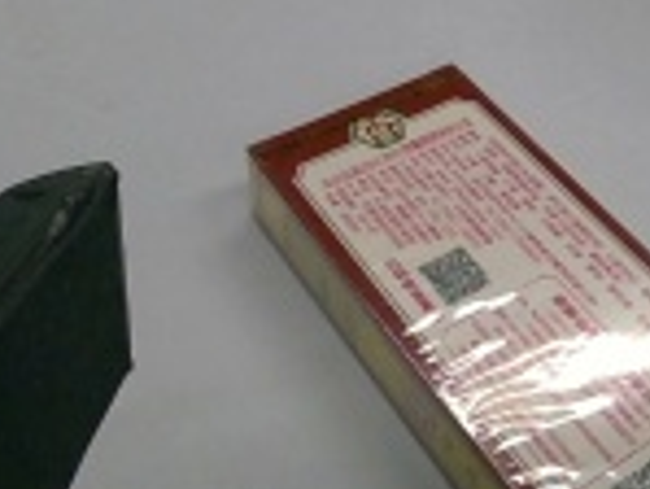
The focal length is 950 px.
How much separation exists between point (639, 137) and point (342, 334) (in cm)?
10.3

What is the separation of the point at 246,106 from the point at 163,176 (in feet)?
0.107

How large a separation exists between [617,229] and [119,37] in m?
0.156

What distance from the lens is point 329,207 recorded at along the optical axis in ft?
0.675

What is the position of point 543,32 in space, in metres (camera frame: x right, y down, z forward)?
(0.066, -0.064, 0.279)

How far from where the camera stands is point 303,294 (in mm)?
219

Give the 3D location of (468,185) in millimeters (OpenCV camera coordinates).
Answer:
(32, -13, 209)

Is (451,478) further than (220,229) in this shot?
No

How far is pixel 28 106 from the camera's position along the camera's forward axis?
259mm

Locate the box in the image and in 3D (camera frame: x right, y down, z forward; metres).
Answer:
(534, 338), at (0.041, 0.018, 0.184)

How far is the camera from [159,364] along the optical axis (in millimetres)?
208

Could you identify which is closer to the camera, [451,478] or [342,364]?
[451,478]

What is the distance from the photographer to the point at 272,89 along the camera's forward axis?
0.263 metres

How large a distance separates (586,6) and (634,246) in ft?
0.384

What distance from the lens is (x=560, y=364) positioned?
18.0 cm

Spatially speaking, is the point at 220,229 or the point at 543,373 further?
the point at 220,229

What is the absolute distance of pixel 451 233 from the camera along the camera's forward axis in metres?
0.201

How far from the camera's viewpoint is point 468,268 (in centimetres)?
19.4
